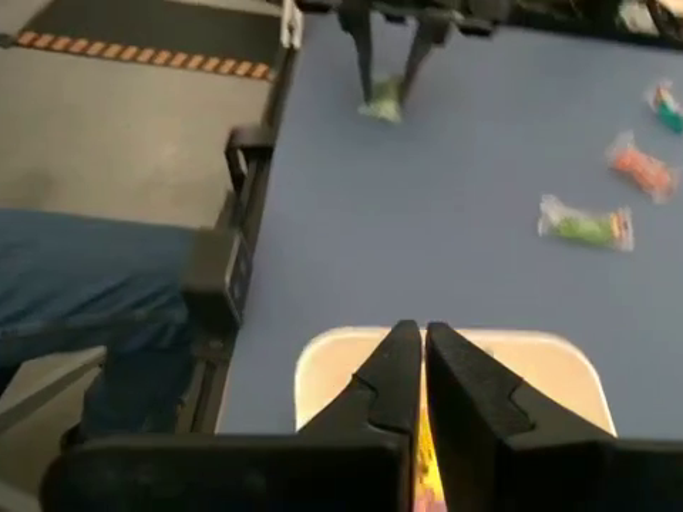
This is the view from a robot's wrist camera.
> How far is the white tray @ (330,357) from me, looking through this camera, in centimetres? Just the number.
21.2
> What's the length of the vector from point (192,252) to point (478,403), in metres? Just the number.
0.227
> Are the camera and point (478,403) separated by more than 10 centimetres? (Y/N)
N.
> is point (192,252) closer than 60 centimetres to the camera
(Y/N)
Y.
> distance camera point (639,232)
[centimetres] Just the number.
36.6
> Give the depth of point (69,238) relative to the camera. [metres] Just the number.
0.579
